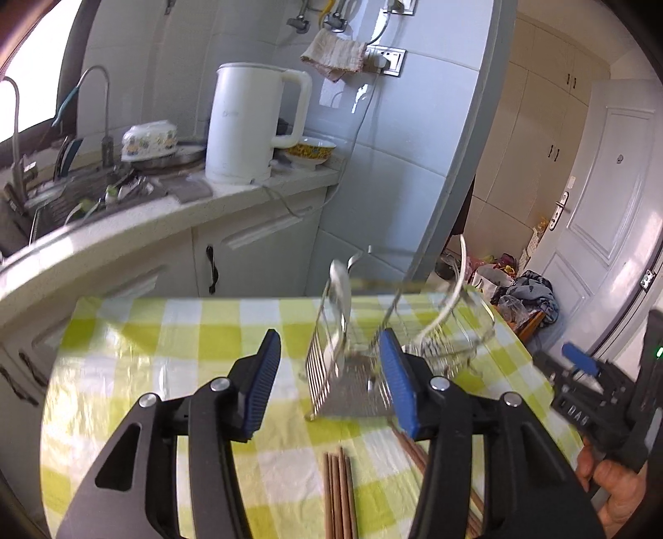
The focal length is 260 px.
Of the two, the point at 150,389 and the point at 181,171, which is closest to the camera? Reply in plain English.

The point at 150,389, by the look of it.

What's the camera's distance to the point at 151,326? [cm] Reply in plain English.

27.5 centimetres.

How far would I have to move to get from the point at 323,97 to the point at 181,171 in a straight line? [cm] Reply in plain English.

roughly 45.8 centimetres

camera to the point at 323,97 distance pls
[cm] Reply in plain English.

Maybe 62.9 centimetres.

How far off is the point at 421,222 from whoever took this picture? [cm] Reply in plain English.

64.5 centimetres or so.

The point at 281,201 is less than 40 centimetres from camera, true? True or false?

false

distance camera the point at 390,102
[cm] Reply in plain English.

It's about 54.6 centimetres away.

